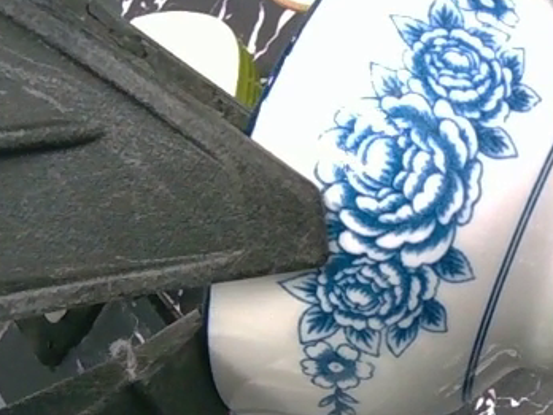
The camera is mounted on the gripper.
1. Give the 3D distance separating the spot at pixel (216, 124) and the spot at pixel (474, 239). In centimetres, please. Return JSON.
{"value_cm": 4}
2. In the actual world, the spot at pixel (547, 224) is how far from the spot at pixel (121, 108), in centimetres? Return JSON.
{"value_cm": 7}
3. How far into the scene is the spot at pixel (216, 124), counting from the camera, in centimetres? Return JSON.
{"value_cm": 10}
